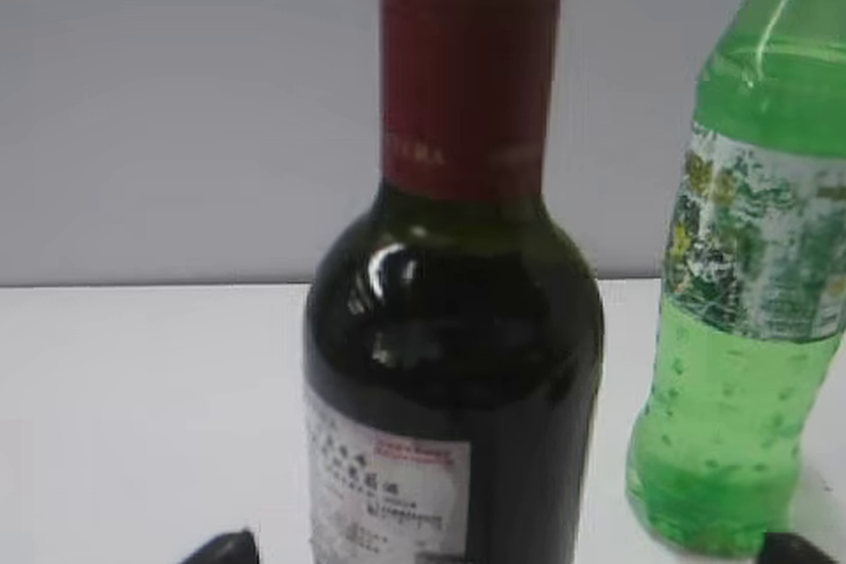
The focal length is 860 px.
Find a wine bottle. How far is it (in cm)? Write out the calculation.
Position in the image: (450, 409)
Edges: (305, 391), (596, 391)
Size in the image = 596 - 305 = 291 px
True size ≈ 5.3 cm
Depth = focal length · true size / size in the image = 860 · 5.3 / 291 = 15.7 cm
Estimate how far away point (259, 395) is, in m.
0.366
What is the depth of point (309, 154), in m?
0.452
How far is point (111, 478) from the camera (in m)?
0.315
